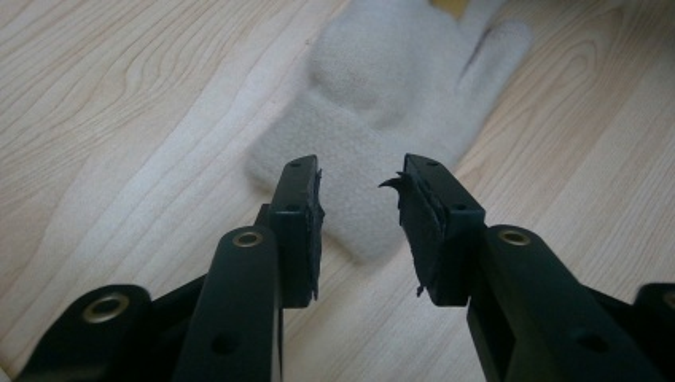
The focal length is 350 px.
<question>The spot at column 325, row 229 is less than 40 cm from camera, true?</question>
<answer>Yes.</answer>
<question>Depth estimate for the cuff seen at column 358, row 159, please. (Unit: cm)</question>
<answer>17.2 cm.</answer>
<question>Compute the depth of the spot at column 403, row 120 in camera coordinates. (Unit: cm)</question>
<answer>18.1 cm.</answer>
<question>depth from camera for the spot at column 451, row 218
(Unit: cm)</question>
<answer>7.6 cm.</answer>
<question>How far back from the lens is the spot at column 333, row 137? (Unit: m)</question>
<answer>0.174 m.</answer>
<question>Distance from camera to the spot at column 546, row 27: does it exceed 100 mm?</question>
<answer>Yes.</answer>
